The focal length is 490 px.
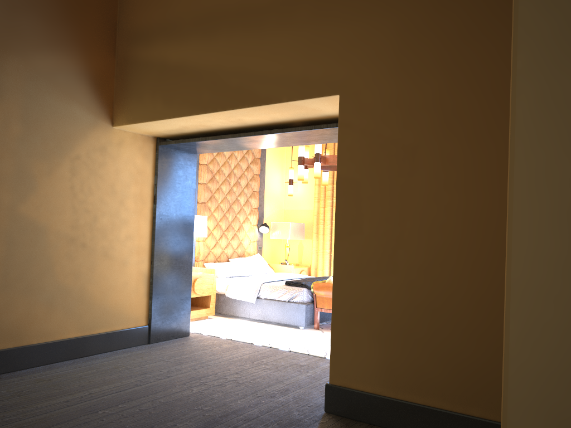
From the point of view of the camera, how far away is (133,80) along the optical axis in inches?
185

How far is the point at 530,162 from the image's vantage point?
1.91 ft

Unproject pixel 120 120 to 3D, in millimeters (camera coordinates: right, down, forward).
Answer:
(-1591, -1002, 4772)

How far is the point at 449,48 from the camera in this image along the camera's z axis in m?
3.03

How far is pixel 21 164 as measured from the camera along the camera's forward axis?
4101 millimetres

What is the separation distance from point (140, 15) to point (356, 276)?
3260 millimetres

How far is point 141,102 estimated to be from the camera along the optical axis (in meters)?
4.61

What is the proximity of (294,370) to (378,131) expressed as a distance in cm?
230

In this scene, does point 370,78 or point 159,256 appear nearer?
point 370,78

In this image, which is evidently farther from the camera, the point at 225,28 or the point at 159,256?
the point at 159,256

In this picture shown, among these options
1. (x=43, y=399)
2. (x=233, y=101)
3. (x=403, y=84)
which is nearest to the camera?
(x=403, y=84)

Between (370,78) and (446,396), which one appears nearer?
(446,396)

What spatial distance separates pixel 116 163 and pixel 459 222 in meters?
3.37

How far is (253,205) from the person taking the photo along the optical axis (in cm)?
857

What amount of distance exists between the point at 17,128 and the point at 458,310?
3663 millimetres

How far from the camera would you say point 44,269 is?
4285mm

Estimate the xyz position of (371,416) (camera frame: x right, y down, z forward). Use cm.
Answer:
(56, 124, 320)

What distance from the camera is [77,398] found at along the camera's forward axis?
3485mm

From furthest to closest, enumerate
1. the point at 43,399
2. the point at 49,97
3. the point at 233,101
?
the point at 49,97, the point at 233,101, the point at 43,399

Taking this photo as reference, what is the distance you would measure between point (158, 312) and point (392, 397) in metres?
2.98

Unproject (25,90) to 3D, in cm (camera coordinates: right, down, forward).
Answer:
(-216, -112, 412)

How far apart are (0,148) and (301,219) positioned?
5914mm

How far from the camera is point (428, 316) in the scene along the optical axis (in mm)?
3042
